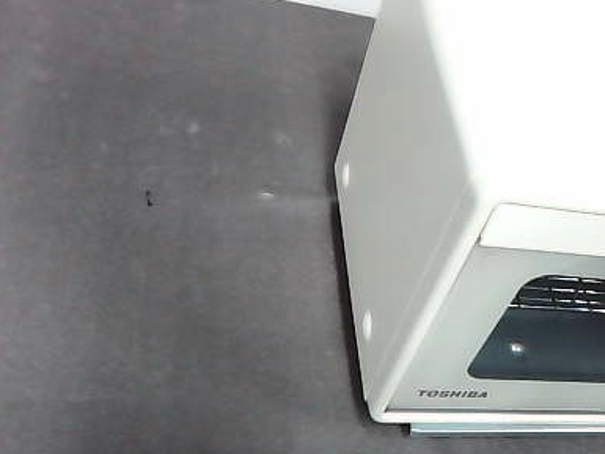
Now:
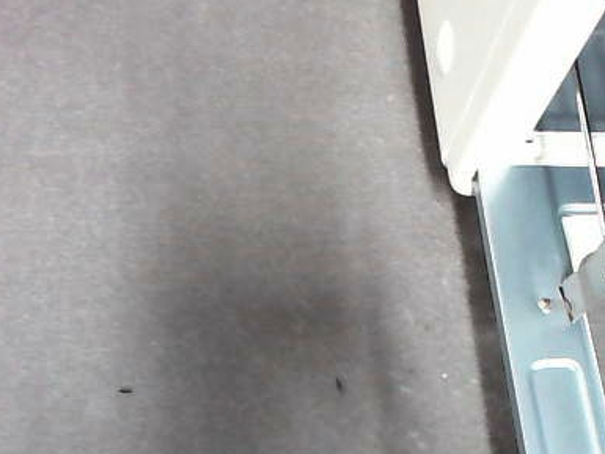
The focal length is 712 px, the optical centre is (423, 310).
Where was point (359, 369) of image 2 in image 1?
out of view
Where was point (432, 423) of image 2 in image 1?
out of view
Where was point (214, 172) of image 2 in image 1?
[200, 409]
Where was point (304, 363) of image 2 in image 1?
out of view
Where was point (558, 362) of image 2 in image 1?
out of view
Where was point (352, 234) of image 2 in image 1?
out of view
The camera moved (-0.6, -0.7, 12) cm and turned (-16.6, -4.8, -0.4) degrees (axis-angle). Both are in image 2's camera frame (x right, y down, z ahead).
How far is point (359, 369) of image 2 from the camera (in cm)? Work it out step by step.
In image 1: out of view, so can't triangulate
Depth ~ 27.0 cm
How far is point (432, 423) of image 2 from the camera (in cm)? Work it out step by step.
In image 1: out of view, so can't triangulate
Depth ~ 26.9 cm
